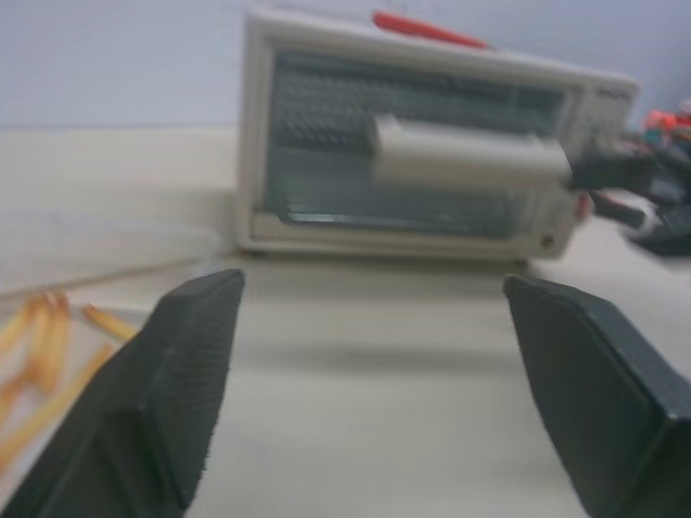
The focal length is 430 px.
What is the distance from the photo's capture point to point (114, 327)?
10.96 inches

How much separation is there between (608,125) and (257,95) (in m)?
0.28

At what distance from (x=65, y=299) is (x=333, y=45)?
0.832 feet

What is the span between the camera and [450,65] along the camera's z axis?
11.56 inches

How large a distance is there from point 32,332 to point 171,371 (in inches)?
10.52

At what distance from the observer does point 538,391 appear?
84 millimetres

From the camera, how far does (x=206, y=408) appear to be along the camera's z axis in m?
0.08

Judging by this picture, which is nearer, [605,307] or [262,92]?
[605,307]

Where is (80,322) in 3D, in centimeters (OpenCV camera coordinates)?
(-17.5, 4.1, 27.9)

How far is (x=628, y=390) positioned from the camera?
0.06 m

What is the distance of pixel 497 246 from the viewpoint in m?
0.41

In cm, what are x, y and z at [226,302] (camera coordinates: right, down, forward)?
(-2.5, 0.9, 8.8)

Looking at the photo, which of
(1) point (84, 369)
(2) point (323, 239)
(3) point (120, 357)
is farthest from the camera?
(2) point (323, 239)

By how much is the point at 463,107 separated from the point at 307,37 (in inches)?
5.12

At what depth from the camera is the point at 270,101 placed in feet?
1.01

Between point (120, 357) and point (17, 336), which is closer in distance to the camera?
point (120, 357)

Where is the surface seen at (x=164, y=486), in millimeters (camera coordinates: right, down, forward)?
(-28, 35, 66)

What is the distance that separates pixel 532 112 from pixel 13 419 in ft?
1.29

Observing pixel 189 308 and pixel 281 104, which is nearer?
pixel 189 308

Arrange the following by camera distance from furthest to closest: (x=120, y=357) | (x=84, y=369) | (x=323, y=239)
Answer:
1. (x=323, y=239)
2. (x=84, y=369)
3. (x=120, y=357)

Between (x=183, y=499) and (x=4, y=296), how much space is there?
30.4cm

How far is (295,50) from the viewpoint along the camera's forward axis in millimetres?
283

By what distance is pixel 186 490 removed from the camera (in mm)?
68
